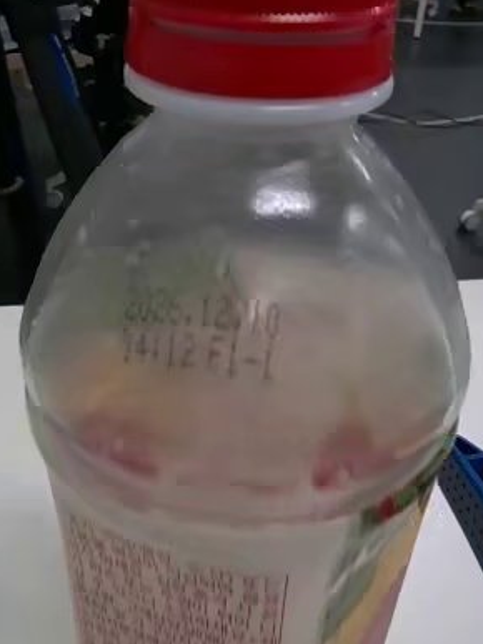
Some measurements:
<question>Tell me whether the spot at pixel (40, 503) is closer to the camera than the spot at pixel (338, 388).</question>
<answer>no</answer>
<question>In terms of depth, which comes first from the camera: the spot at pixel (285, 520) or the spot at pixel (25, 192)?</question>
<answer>the spot at pixel (285, 520)</answer>
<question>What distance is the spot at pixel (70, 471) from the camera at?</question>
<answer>0.086m</answer>
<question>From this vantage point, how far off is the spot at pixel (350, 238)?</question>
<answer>0.076m</answer>
